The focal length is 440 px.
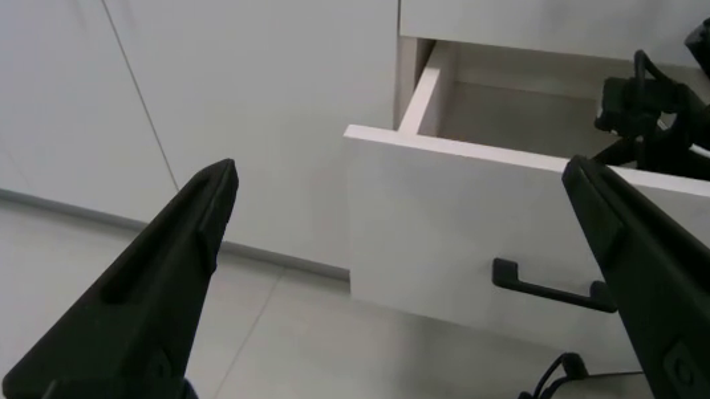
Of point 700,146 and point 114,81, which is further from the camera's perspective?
point 114,81

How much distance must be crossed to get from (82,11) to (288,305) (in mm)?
538

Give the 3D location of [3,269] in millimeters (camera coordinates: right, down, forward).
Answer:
(-684, 137, 873)

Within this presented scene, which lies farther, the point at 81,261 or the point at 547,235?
the point at 81,261

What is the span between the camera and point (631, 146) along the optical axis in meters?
0.355

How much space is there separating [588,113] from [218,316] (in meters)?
0.695

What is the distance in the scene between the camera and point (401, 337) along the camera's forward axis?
2.408 ft

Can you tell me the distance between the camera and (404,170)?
0.300 m

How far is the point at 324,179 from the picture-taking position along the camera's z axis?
24.59 inches

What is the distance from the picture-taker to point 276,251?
756mm

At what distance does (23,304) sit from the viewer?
82.0cm

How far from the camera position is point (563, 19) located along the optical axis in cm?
41.2

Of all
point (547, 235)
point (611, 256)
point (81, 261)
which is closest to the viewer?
point (611, 256)

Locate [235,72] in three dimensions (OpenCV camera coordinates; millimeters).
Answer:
(-151, -161, 559)

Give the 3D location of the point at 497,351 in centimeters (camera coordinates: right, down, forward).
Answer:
(23.5, 25.3, 71.0)

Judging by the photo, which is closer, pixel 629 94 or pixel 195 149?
pixel 629 94

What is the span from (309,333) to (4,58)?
2.066 ft

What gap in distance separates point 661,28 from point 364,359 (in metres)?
0.598

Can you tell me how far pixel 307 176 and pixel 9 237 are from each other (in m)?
0.716

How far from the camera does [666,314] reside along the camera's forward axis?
0.274 ft

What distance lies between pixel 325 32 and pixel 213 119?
222 millimetres

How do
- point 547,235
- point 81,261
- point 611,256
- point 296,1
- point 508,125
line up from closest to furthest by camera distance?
point 611,256, point 547,235, point 296,1, point 508,125, point 81,261

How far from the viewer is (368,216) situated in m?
0.338
